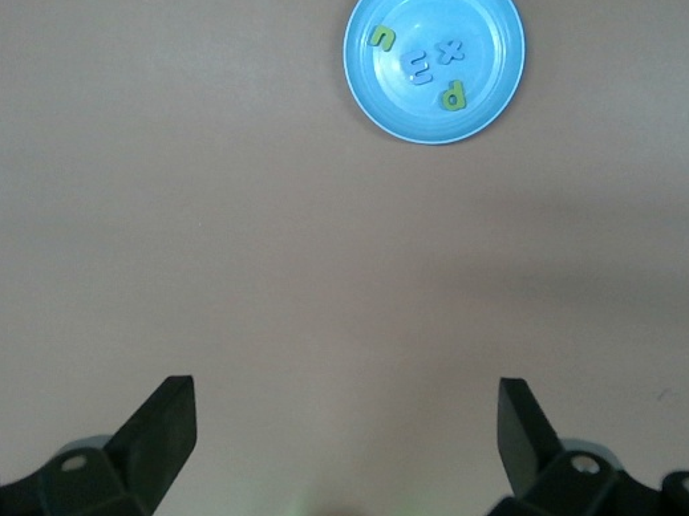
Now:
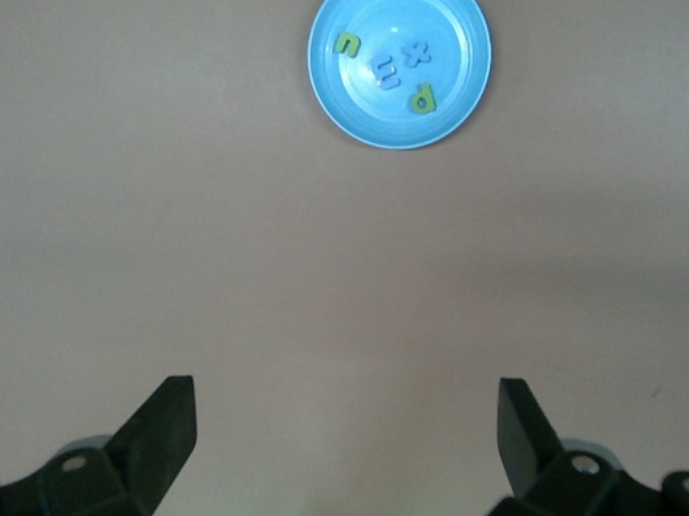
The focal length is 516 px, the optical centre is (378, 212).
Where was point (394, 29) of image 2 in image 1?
[430, 26]
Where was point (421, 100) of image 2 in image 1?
[452, 97]
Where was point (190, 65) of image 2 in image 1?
[225, 49]
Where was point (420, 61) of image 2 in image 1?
[453, 59]
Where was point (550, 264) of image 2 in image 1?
[567, 265]
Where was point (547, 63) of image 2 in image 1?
[578, 67]
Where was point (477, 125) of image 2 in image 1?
[505, 124]
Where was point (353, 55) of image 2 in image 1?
[388, 48]
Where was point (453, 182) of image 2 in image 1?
[478, 179]
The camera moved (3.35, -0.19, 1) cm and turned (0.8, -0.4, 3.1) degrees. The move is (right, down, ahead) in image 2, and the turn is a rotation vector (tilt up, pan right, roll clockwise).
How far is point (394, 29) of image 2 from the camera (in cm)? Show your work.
In image 1: (430, 26)
Lens distortion: small
With the camera's turn undone = (430, 26) rotated by (-0.8, 0.4, -3.1) degrees = (423, 31)
Disparity in x = 423 − 394 = 29 px
Pixels from centre = 423 − 378 = 45 px
Depth = (focal length × move right − pixels from centre × move ahead) ÷ disparity = (516 × 3.35 − 45 × 1) ÷ 29 = (1728.6 − 45) ÷ 29 = 1683.6 ÷ 29 = 58.1 cm
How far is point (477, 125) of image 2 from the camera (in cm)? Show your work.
In image 1: (505, 124)
Lens distortion: small
With the camera's turn undone = (505, 124) rotated by (-0.8, 0.4, -3.1) degrees = (504, 124)
Disparity in x = 504 − 477 = 27 px
Pixels from centre = 504 − 378 = 126 px
Depth = (focal length × move right − pixels from centre × move ahead) ÷ disparity = (516 × 3.35 − 126 × 1) ÷ 27 = (1728.6 − 126) ÷ 27 = 1602.6 ÷ 27 = 59.4 cm
